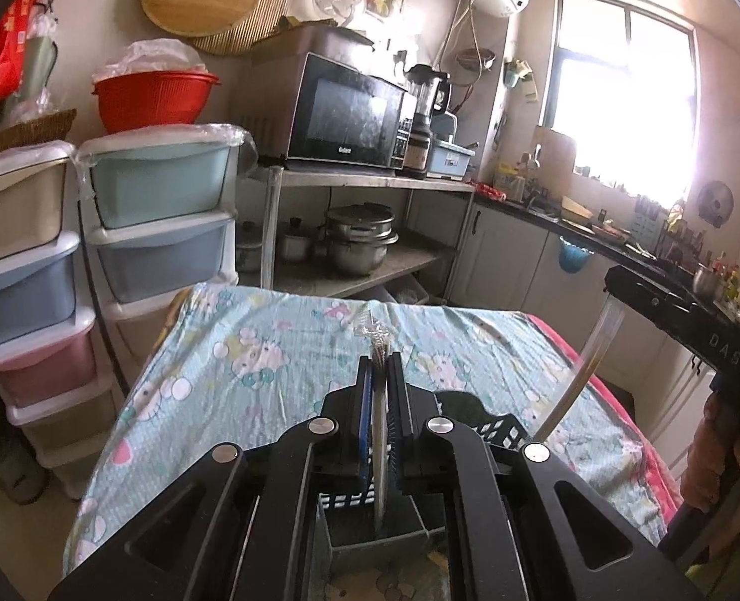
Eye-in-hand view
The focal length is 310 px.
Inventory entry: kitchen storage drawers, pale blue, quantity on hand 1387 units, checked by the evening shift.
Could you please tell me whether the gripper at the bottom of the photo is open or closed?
The gripper's jaws are nearly closed, with only a narrow gap between them.

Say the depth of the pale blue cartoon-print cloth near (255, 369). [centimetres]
39.1

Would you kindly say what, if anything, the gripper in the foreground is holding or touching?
It appears to be holding a slim, upright, clear or silvery stick-like object with a decorative top.

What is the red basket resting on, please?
On top of a stack of plastic drawers

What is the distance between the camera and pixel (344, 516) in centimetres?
23.3

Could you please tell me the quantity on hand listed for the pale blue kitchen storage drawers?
The quantity on hand is listed as 1387 units.

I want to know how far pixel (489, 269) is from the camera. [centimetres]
151.4

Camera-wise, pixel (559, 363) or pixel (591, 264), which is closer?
pixel (559, 363)

